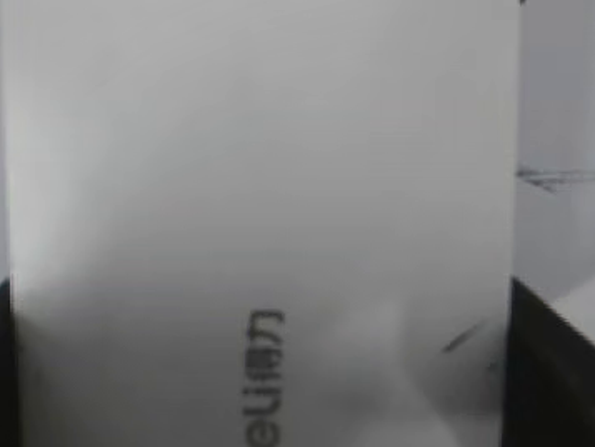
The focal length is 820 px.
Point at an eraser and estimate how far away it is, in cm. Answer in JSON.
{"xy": [262, 79], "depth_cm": 9.6}
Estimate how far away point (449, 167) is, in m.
0.10
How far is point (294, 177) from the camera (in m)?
0.10
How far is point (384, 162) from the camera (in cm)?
9.8
